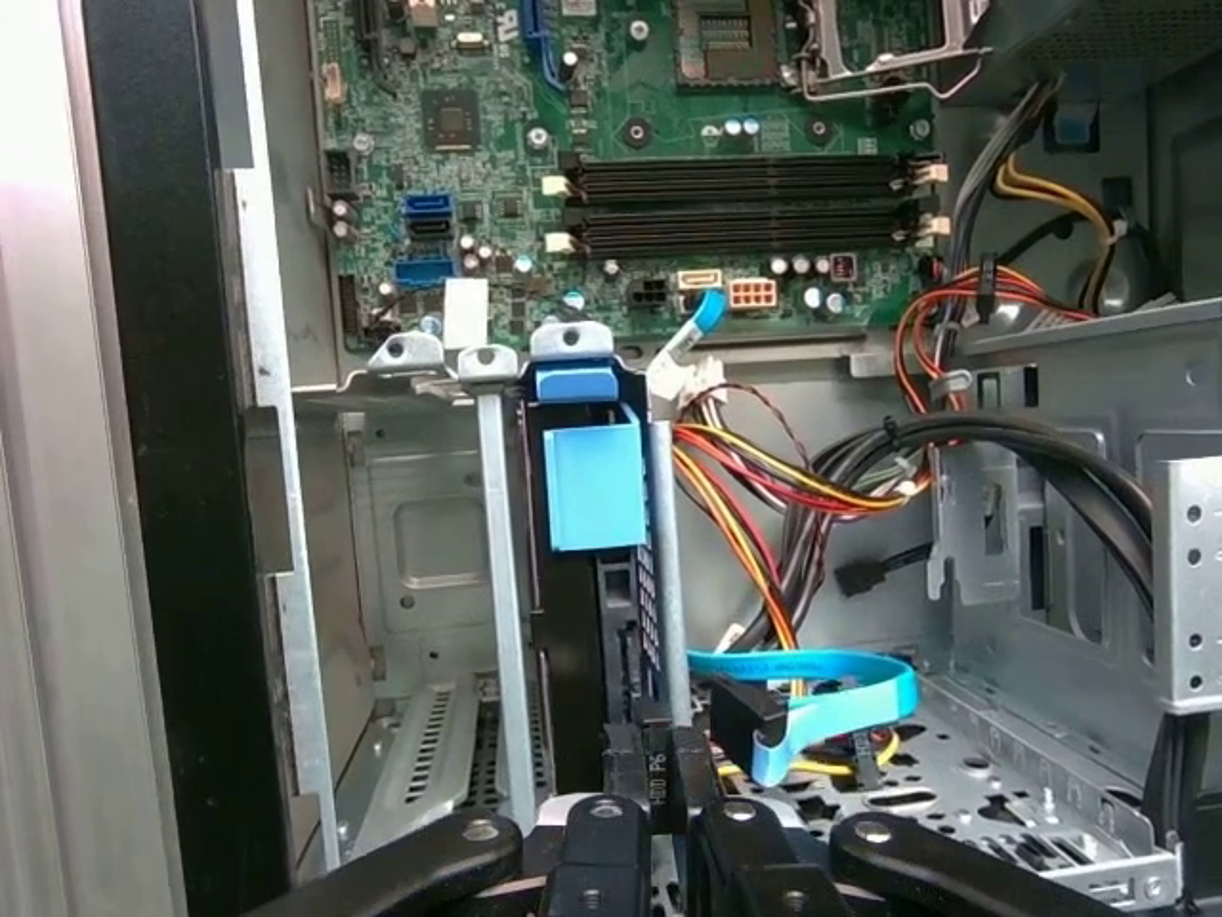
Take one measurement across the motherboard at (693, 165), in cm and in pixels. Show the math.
Real span ≈ 23.5 cm
Edges: (326, 177), (933, 158)
Span in pixels = √((933 - 326)² + (177 - 158)²) = 607 px
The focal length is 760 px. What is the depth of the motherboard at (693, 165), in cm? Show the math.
Depth = focal length · real span / span in pixels = 760 · 23.5 / 607 = 29.4 cm
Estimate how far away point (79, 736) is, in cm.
30.1
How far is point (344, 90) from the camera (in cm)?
28.1
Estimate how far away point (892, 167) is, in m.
0.302
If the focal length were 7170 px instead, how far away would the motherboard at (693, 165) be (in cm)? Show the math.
Depth = focal length · real span / span in pixels = 7170 · 23.5 / 607 = 277.6 cm
